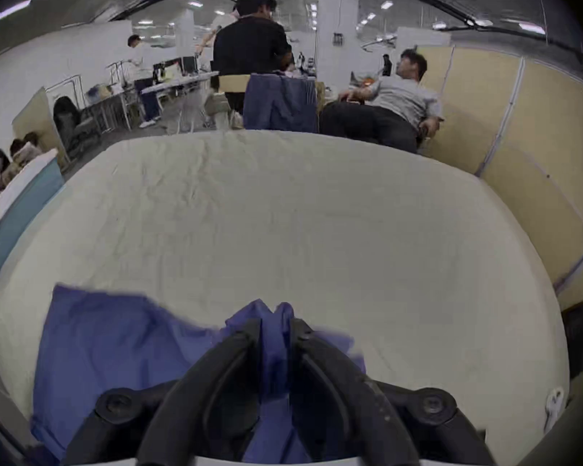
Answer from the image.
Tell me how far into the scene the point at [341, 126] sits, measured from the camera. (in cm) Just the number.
101
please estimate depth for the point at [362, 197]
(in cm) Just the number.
49
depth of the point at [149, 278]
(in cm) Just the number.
30
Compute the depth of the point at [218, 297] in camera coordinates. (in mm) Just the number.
292
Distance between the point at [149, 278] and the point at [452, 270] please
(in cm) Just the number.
60
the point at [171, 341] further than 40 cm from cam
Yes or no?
No
